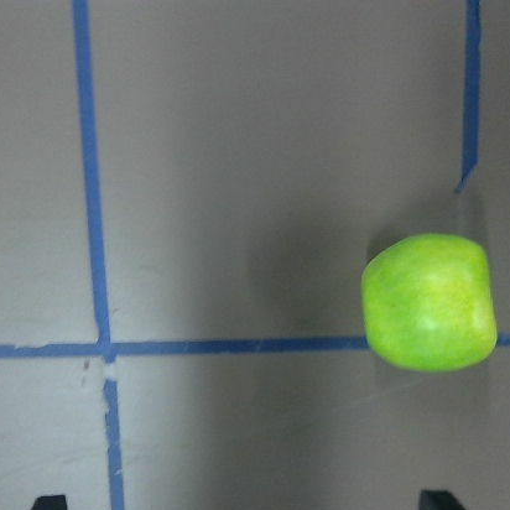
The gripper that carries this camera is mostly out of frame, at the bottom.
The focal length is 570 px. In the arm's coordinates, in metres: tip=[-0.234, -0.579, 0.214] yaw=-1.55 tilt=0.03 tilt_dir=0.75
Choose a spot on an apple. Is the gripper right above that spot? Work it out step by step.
Apple: pixel (427, 287)
Where the gripper would land: (223, 353)
Error right in the image ≈ 0.113 m
Error up in the image ≈ 0.047 m
Image right, in the arm's axes = (cos(yaw), sin(yaw)) = (cos(-1.55), sin(-1.55)) = (0.021, -1.000)
Image up, in the arm's axes = (-sin(yaw), cos(yaw)) = (1.000, 0.021)
Move = error right × image right + error up × image up = 0.113 × (0.021, -1.000) + 0.047 × (1.000, 0.021) = (0.049, -0.112) m
Goal = tip + move = (-0.234, -0.579) + (0.049, -0.112) = (-0.185, -0.691) m
Distance to move = √(0.049² + (-0.112)²) = 0.122 m
Lined up (within 0.02 m)? 0.122 ≥ 0.02, so no
